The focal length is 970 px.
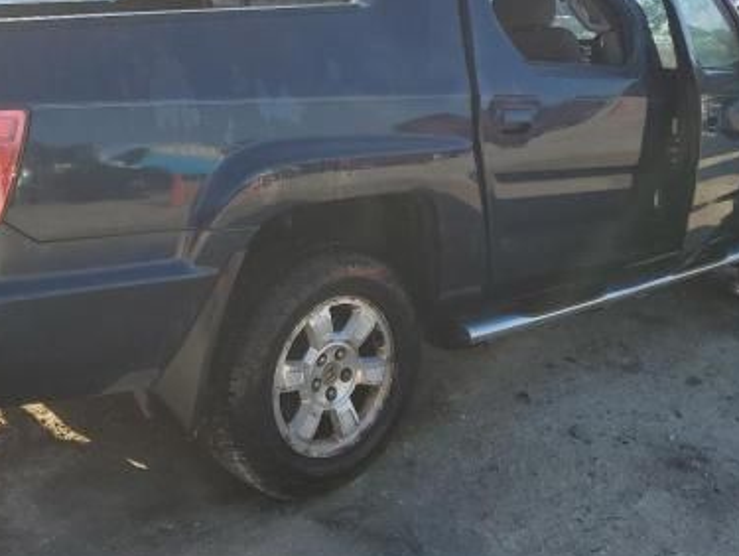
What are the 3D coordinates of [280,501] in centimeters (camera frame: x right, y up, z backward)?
(-28, -69, -305)

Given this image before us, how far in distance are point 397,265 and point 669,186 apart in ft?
4.74

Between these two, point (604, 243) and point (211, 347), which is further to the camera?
point (604, 243)

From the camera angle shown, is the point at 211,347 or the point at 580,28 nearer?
the point at 211,347

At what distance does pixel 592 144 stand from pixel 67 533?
7.40 ft

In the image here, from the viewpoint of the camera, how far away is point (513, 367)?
4288 mm

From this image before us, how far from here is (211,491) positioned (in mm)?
3148

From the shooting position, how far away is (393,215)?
317 centimetres

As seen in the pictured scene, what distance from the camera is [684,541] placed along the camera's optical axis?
9.85 ft

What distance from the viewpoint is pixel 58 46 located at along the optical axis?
227 cm

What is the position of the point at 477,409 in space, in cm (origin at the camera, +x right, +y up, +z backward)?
(42, -51, -386)

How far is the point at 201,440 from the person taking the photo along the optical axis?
9.41 ft

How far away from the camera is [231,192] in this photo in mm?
2563

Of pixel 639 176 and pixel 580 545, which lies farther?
pixel 639 176

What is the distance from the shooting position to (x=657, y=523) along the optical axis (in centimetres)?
309

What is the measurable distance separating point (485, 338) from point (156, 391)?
1.16 m

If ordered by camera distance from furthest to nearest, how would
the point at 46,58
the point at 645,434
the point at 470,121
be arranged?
the point at 645,434, the point at 470,121, the point at 46,58

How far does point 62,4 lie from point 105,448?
86.3 inches

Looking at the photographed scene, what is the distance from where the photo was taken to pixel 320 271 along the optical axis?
2.88 metres

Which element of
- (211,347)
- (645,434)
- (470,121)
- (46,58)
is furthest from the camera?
(645,434)

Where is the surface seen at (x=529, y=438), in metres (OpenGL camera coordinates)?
(0.58, -0.59, -3.63)

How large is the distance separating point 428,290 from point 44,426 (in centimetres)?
148

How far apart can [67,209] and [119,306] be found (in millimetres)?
286
